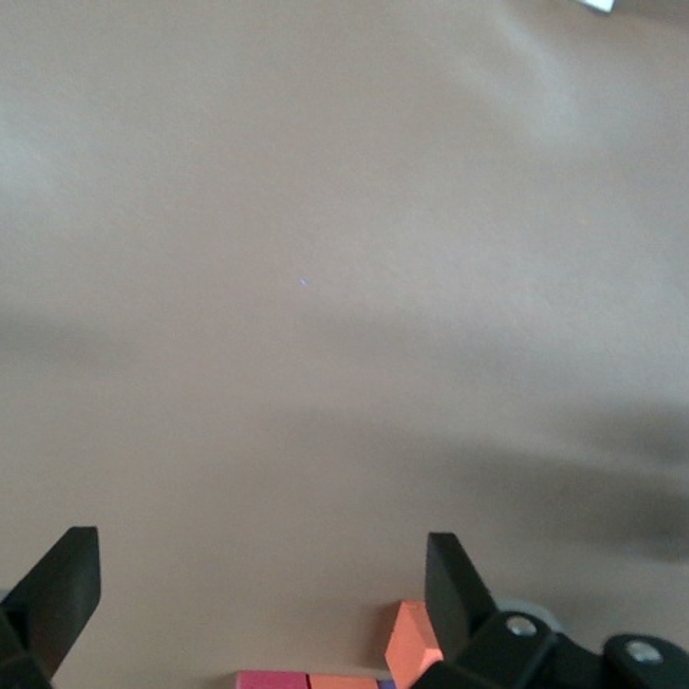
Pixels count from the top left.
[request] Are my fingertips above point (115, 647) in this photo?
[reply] Yes.
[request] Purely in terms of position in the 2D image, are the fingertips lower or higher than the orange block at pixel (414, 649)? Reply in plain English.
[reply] In the 2D image, the fingertips appear higher than the orange block at pixel (414, 649).
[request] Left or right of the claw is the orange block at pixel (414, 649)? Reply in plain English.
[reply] The lateral correction needed for the orange block at pixel (414, 649) is to the right.
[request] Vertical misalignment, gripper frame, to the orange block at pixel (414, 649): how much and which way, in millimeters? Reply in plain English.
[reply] Looking through the wrist camera, the vertical separation between the gripper's forward line and the orange block at pixel (414, 649) is 204 mm down.
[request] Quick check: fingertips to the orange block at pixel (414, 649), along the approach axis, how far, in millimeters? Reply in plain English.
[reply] Ignoring sideways offset, the orange block at pixel (414, 649) is ahead of the fingertips along the tool axis by 267 mm.
